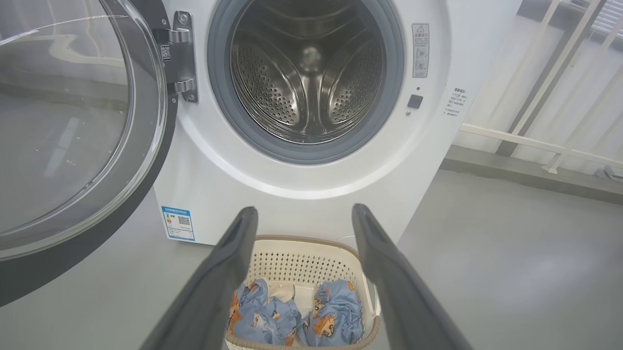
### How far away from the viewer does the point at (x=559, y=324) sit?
58.2 cm

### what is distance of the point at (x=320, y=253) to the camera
54.7 cm

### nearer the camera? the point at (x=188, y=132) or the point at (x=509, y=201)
The point at (x=188, y=132)

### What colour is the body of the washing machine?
The body of the washing machine is white.

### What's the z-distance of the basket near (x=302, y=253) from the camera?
54.6 cm

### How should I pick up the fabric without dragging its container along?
Pinch a loose fold of the fabric and lift it straight up, clear of the rim.

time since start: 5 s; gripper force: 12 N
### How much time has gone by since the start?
5 seconds have gone by since the start.

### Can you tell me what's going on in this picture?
A gripper is held above a basket of patterned fabric in front of an open front-loading washing machine.

